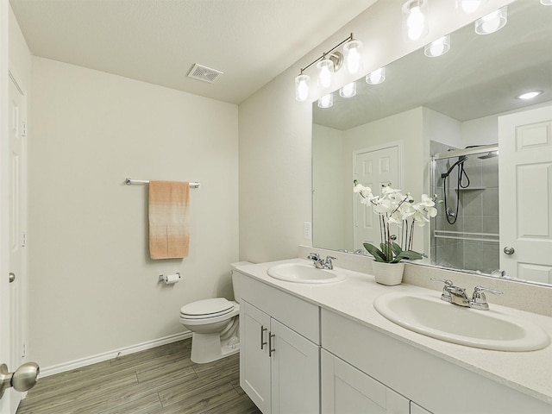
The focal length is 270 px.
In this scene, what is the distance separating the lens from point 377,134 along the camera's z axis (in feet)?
5.26

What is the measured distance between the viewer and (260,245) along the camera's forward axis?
2.58 meters

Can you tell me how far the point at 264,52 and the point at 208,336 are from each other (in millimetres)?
2258

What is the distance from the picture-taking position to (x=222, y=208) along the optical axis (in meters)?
2.85

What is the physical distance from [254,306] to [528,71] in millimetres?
1661

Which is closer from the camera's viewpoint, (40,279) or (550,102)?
(550,102)

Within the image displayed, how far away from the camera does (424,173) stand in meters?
1.37

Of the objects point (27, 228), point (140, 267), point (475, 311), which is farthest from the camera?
point (140, 267)

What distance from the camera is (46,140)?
203cm

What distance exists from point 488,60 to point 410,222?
775 millimetres

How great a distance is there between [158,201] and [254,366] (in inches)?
62.4

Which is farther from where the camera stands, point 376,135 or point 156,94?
point 156,94

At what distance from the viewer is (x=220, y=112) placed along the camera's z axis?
9.36 ft

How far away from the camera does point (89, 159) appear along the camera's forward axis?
219cm

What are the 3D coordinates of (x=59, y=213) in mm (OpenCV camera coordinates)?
(-1647, 49, 2068)

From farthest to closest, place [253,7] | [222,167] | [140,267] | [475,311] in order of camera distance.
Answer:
[222,167]
[140,267]
[253,7]
[475,311]

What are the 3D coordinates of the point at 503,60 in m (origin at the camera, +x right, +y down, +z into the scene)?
(0.94, -0.60, 1.12)

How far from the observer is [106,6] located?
1.56m

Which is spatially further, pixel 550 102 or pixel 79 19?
pixel 79 19

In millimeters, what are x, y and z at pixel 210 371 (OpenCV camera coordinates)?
(-500, 1244, 2055)

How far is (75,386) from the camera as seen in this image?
6.22ft

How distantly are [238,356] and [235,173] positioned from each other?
1.75 m

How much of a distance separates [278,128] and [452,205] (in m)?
1.51
